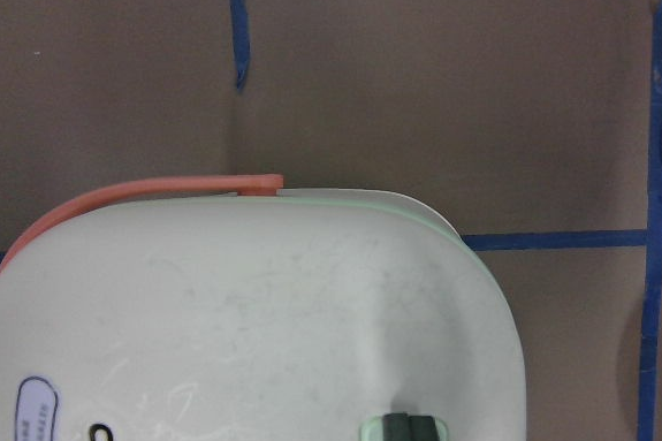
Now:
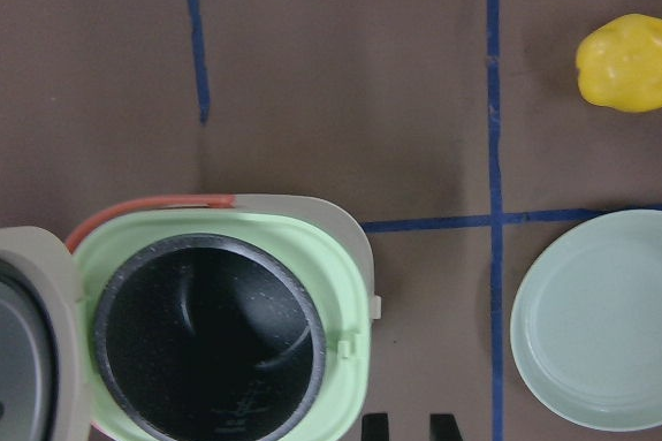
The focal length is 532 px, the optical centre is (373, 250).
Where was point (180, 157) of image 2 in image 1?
[205, 138]
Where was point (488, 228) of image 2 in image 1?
[643, 249]
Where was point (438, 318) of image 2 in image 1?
[561, 376]
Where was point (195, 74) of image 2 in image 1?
[231, 21]
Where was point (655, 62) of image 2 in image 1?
out of view
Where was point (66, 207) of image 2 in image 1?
[47, 206]
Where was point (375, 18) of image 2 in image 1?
out of view
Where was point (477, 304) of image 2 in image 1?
[619, 358]
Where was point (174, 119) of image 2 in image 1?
[200, 85]
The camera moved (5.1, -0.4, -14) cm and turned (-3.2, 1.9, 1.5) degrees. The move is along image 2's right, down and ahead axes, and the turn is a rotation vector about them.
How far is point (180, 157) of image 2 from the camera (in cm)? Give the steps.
In image 1: (205, 138)
Lens distortion: small
With the camera's turn undone = (205, 138) rotated by (3.2, -1.9, -1.5) degrees = (180, 110)
Shift in y = 110 - 157 = -47 px
Pixels from centre = 110 - 250 = -140 px
Depth = (focal length · move down - pixels from centre · move ahead) / shift = (532 · (-0.4) - (-140) · (-14)) / (-47) = (-212.8 - 1960) / (-47) = -2172.8 / (-47) = 46.2 cm
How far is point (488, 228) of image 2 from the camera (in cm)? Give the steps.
In image 1: (643, 249)
Lens distortion: small
With the camera's turn undone = (643, 249) rotated by (3.2, -1.9, -1.5) degrees = (621, 213)
Shift in x = 621 - 488 = 133 px
Pixels from centre = 621 - 373 = 248 px
Depth = (focal length · move right - pixels from centre · move ahead) / shift = (532 · 5.1 - 248 · (-14)) / 133 = (2713.2 - (-3472)) / 133 = 6185.2 / 133 = 46.5 cm
